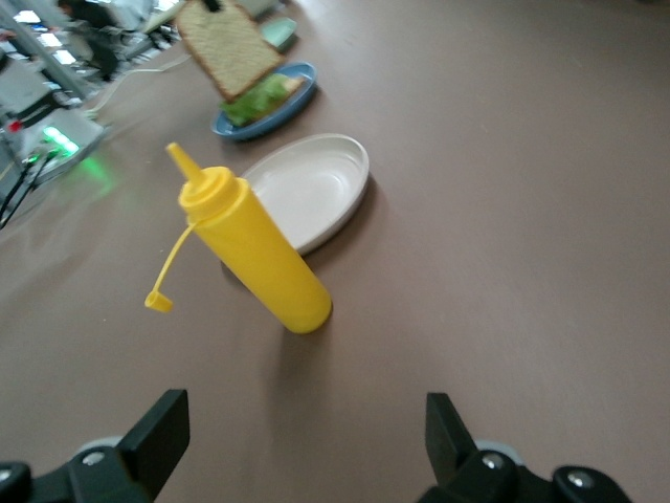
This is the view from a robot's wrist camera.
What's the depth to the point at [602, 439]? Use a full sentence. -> The distance from the camera to the point at [602, 439] is 8.1 inches.
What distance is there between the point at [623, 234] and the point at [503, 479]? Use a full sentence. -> The estimated distance from the point at [503, 479] to the point at [623, 234] is 9.6 inches.
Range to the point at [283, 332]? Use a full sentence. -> The picture puts the point at [283, 332] at a depth of 13.7 inches.
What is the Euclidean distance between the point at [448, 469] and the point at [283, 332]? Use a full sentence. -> A straight line from the point at [448, 469] to the point at [283, 332] would be 9.7 inches long.
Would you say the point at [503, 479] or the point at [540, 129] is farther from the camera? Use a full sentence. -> Of the point at [503, 479] and the point at [540, 129], the more distant from the viewpoint is the point at [540, 129].
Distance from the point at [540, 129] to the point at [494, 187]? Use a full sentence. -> A string stretched from the point at [494, 187] to the point at [540, 129] would measure 3.2 inches.
